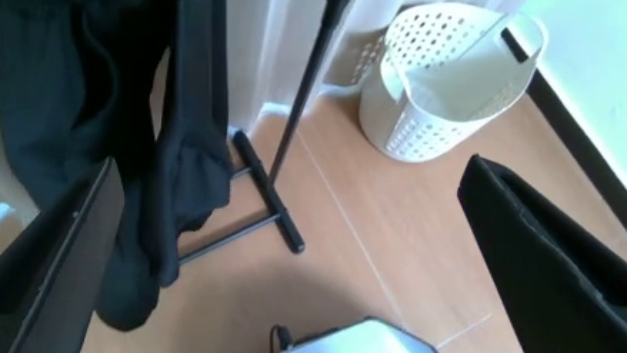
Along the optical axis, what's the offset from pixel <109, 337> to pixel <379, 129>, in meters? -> about 0.27 m
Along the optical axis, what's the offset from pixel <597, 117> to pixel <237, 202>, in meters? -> about -0.20 m
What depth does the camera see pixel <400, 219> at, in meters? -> about 1.45 m
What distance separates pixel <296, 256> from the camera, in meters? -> about 1.33 m
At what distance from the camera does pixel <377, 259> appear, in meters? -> about 1.38 m
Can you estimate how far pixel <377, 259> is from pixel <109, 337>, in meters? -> about 0.77 m
